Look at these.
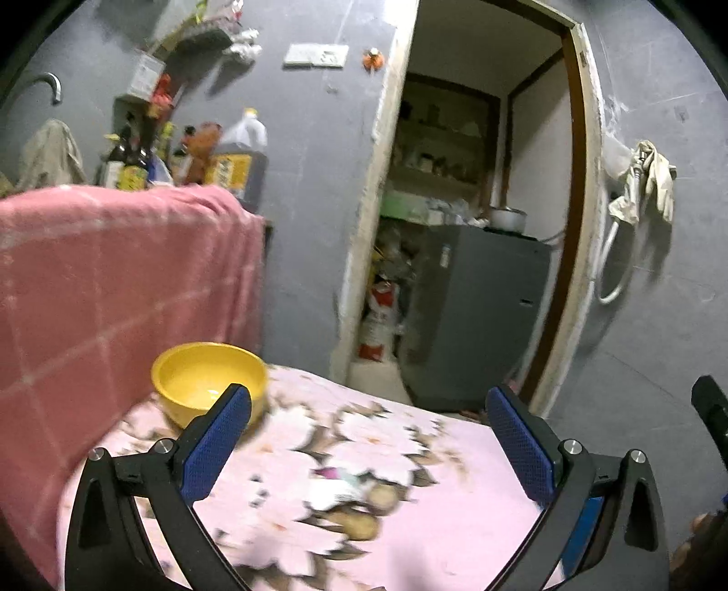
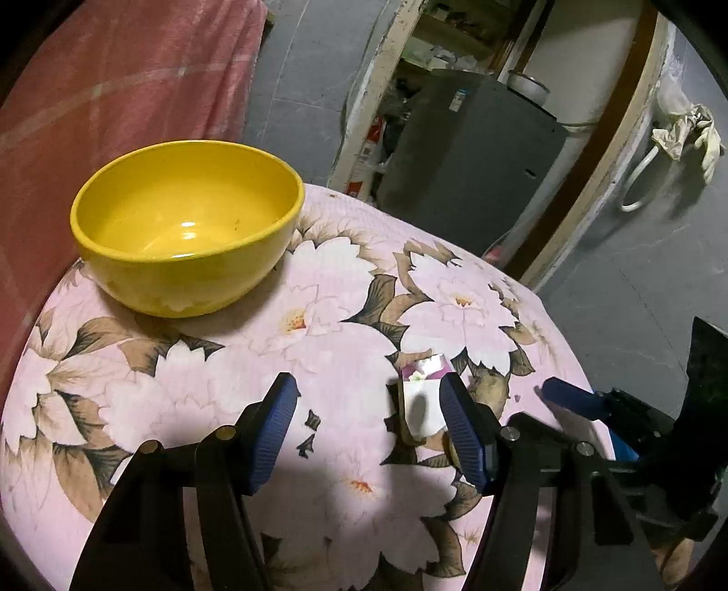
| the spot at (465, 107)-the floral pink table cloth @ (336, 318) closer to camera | the floral pink table cloth @ (336, 318) |
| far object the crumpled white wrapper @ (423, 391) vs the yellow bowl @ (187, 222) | the yellow bowl |
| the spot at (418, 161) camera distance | 40 inches |
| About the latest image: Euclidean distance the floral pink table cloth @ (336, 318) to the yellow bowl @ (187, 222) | 5 inches |
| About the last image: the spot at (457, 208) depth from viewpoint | 40 inches |
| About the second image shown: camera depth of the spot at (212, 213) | 7 inches |
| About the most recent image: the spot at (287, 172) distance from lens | 6 inches |
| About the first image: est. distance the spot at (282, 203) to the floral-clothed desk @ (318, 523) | 26 inches |
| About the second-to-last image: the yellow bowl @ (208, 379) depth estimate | 13 inches |
